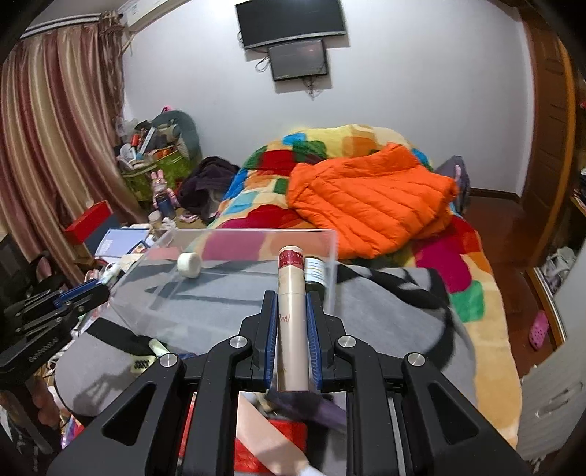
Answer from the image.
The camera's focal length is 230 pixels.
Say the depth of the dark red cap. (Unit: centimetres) 13.5 cm.
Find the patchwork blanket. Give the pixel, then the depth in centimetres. 458,264, 43.1 cm
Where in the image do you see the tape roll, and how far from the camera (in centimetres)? 189,264, 32.4 cm
